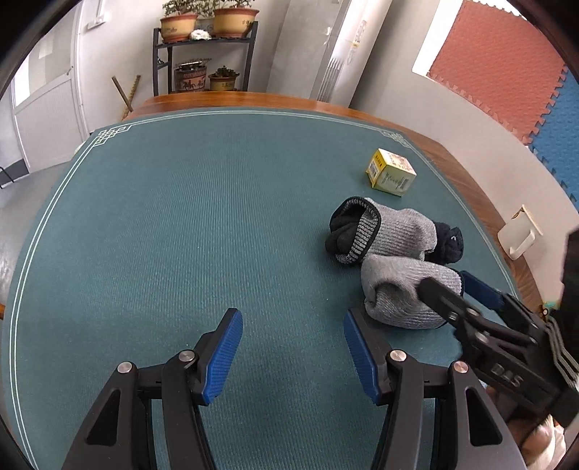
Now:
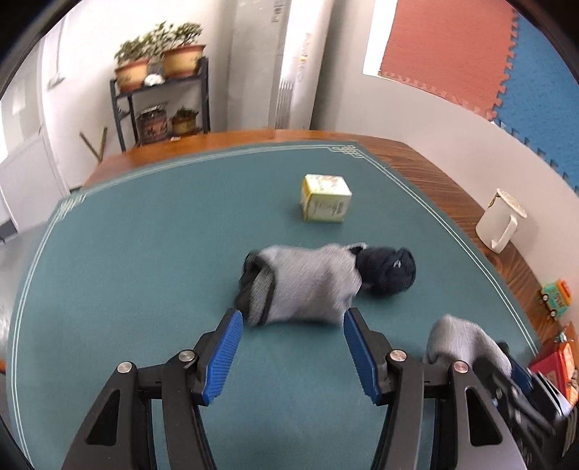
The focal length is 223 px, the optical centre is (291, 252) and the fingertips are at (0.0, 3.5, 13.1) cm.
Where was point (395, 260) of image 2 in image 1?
[452, 235]
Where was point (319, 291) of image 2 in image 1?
[409, 241]
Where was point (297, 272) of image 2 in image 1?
[392, 222]
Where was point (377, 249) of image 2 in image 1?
[439, 223]
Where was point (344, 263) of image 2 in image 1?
[428, 223]
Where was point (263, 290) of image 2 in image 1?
[369, 230]
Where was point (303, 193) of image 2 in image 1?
[373, 163]
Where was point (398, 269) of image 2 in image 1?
[453, 242]
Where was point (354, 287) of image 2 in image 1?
[433, 245]
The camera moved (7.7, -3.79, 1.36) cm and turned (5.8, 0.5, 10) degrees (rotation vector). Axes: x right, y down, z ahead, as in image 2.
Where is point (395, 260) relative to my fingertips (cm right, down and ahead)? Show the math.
In image 1: (452, 235)
Lens distortion: too large to triangulate
Depth by eye ≈ 19.2 cm
Right of the camera ≈ 9.7 cm
Down from the camera ≈ 0.7 cm
From the fingertips = (right, down, depth) - fingertips = (9.7, 0.7, 19.2) - (0.0, 3.5, 13.1) = (9.7, -2.8, 6.1) cm
Would closing now pinch that exact spot? no
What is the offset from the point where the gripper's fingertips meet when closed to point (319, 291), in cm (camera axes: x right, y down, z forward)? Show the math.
In image 1: (409, 241)
Lens distortion: too large to triangulate
Depth by eye ≈ 15.9 cm
Right of the camera = (x - centre x) * depth / focal length = (319 - 291) * 15.9 / 223 = 2.0 cm
Down from the camera = (y - centre y) * depth / focal length = (291 - 252) * 15.9 / 223 = 2.8 cm
From the fingertips = (right, down, depth) - fingertips = (2.0, 2.8, 15.9) - (0.0, 3.5, 13.1) = (2.0, -0.7, 2.8) cm
Would closing now pinch that exact spot? no
